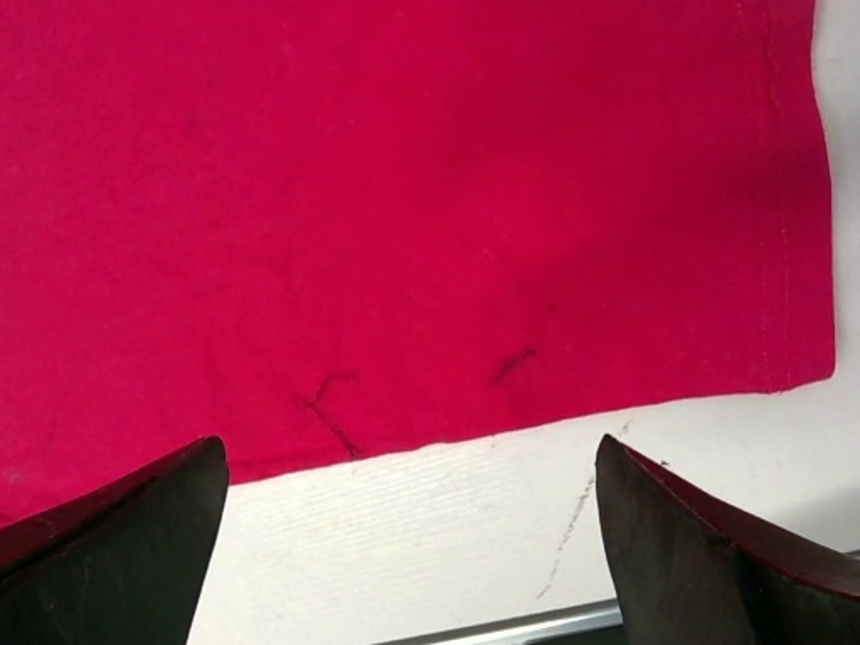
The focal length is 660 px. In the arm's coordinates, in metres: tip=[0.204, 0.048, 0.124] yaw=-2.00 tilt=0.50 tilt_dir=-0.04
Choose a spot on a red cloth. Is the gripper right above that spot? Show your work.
Red cloth: at (318, 218)
Going straight down, the gripper lands at: (481, 301)
Offset right in the image ≈ -0.063 m
Offset up in the image ≈ 0.029 m
Image right, in the arm's axes = (cos(yaw), sin(yaw)) = (cos(-2.00), sin(-2.00)) = (-0.416, -0.909)
Image up, in the arm's axes = (-sin(yaw), cos(yaw)) = (0.909, -0.416)
Move = offset right * image right + offset up * image up = -0.063 * (-0.416, -0.909) + 0.029 * (0.909, -0.416) = (0.053, 0.045) m
New position = tip + move = (0.204, 0.048) + (0.053, 0.045) = (0.257, 0.093) m
Length of the move = sqrt(0.053^2 + 0.045^2) = 0.070 m
Lined up (within 0.02 m)? 0.070 >= 0.02, so no
